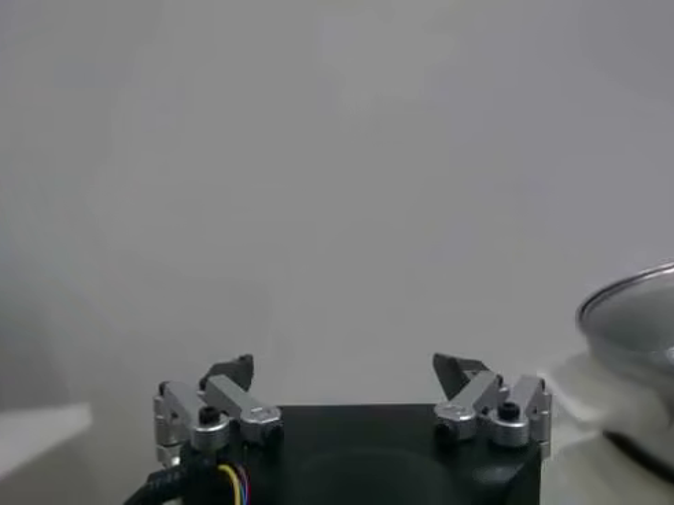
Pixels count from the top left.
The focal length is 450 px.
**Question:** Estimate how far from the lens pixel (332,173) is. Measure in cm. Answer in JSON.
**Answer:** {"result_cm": 62.0}

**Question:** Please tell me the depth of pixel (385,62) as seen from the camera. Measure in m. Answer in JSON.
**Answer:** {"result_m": 0.599}

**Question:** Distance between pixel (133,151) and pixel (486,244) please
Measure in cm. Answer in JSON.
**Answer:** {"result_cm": 51.4}

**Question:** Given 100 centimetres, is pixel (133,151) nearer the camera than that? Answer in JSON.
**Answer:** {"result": true}

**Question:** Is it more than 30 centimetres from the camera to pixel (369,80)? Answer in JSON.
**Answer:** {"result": true}

